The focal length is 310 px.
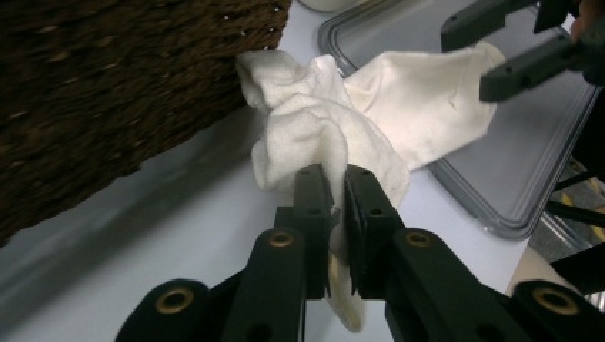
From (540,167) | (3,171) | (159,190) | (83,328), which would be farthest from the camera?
(540,167)

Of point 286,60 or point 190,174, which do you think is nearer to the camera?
point 286,60

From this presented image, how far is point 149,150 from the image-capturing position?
0.442 feet

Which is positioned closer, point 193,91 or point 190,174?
point 193,91

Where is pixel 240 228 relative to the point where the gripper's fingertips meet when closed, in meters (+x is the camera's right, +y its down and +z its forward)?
(-0.040, 0.021, 0.037)

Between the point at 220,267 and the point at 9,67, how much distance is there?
102mm

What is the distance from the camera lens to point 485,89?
159 mm

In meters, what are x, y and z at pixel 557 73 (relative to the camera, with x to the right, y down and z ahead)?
(0.128, -0.049, 0.154)

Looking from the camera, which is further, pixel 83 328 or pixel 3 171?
pixel 83 328

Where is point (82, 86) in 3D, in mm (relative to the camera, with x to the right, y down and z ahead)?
(-63, -24, 87)

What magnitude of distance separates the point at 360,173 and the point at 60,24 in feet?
0.274

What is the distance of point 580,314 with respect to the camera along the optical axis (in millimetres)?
51

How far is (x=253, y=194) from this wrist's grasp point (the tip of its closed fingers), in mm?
58

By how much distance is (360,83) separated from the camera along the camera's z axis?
192 millimetres

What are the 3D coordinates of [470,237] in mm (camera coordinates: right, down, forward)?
(104, 42, 193)

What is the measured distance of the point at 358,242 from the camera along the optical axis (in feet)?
0.257

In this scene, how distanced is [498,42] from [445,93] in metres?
0.149

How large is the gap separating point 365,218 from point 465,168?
16.8 centimetres

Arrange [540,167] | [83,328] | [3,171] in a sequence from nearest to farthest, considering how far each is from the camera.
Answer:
[3,171], [83,328], [540,167]

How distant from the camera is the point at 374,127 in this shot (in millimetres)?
134

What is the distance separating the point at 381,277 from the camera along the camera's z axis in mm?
78

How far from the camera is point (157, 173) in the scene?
0.483ft

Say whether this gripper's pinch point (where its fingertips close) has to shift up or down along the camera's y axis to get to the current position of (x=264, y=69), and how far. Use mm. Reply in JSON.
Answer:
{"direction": "up", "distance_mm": 46}

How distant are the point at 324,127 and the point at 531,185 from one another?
0.680 feet

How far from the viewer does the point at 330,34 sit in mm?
220

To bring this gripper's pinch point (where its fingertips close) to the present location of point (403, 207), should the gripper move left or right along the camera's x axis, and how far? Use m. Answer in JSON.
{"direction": "right", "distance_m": 0.050}

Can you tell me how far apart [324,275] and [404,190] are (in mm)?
80
